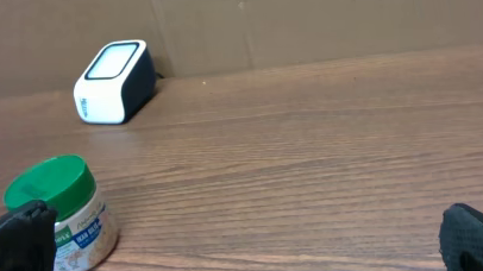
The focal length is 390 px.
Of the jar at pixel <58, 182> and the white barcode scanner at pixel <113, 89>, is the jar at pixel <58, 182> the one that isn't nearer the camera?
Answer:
no
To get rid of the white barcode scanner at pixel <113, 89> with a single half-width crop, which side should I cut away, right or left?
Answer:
left
